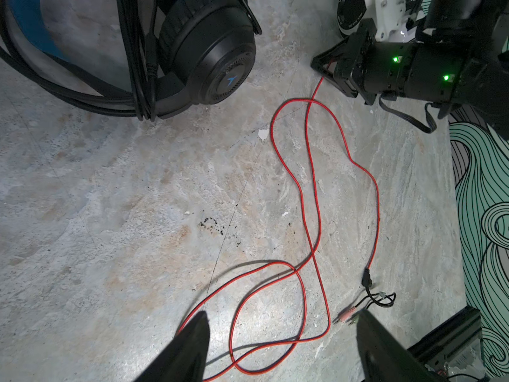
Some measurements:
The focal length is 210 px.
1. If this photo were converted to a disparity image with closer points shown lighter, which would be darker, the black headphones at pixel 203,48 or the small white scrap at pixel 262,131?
the small white scrap
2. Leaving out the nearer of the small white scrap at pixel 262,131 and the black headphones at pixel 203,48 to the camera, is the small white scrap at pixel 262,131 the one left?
yes
